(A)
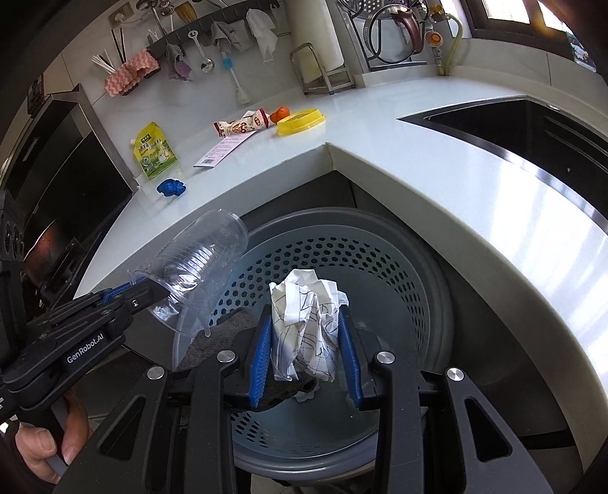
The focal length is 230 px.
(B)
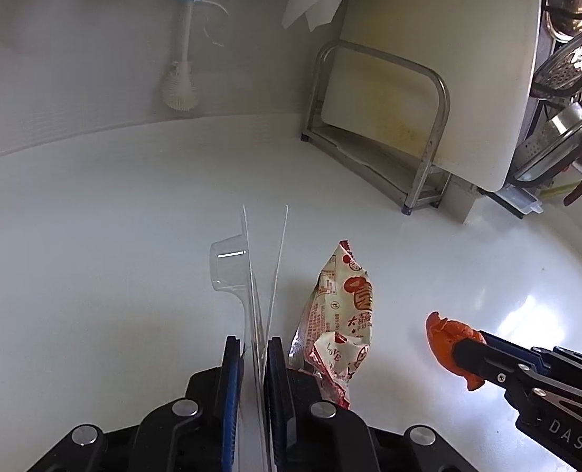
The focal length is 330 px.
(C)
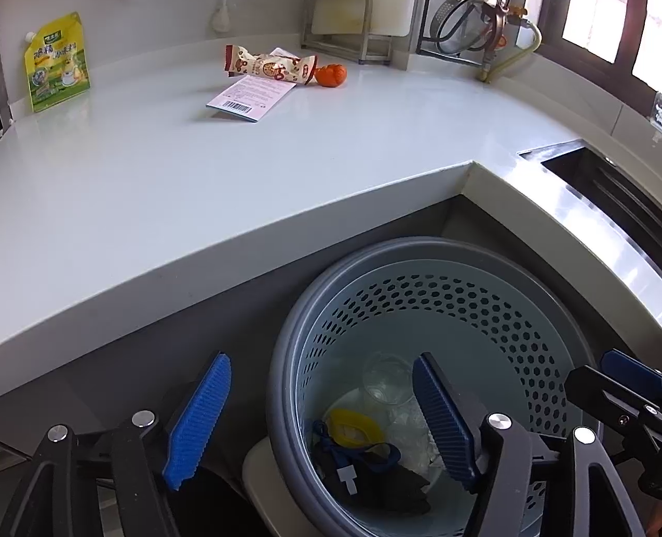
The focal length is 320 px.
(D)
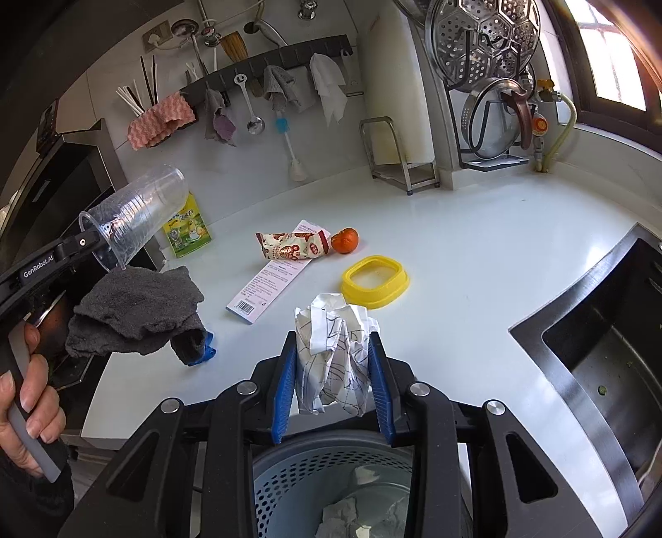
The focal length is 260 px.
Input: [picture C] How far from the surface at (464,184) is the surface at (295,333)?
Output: 20.2cm
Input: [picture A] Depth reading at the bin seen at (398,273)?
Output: 22.8cm
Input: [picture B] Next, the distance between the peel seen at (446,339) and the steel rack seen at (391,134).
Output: 26.9cm
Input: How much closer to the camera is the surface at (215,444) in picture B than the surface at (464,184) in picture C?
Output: 20.4cm
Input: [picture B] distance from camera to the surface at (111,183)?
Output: 30.7cm
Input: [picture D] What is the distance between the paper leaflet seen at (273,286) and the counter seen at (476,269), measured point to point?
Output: 25.6cm
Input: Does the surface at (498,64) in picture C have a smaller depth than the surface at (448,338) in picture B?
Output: No
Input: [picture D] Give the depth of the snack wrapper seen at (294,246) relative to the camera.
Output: 36.3cm
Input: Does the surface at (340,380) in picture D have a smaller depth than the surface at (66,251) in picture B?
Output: Yes
